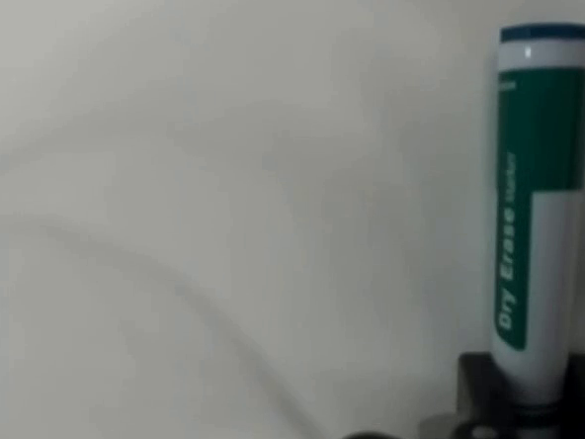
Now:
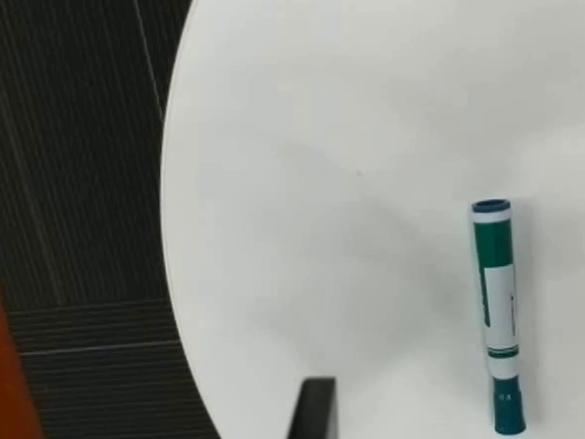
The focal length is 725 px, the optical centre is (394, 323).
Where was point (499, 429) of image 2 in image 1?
out of view
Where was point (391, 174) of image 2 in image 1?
out of view
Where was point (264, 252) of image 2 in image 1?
out of view
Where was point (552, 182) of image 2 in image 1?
out of view
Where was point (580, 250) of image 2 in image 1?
out of view
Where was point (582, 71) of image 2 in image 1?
out of view
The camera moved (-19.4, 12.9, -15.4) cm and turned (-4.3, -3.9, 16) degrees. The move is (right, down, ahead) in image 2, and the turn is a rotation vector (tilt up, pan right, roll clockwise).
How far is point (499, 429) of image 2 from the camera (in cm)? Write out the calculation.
Match in image 1: out of view, so can't triangulate
Estimated depth ≈ 40.9 cm
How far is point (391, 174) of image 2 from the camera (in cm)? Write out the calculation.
Match in image 1: out of view, so can't triangulate
Estimated depth ≈ 37.6 cm
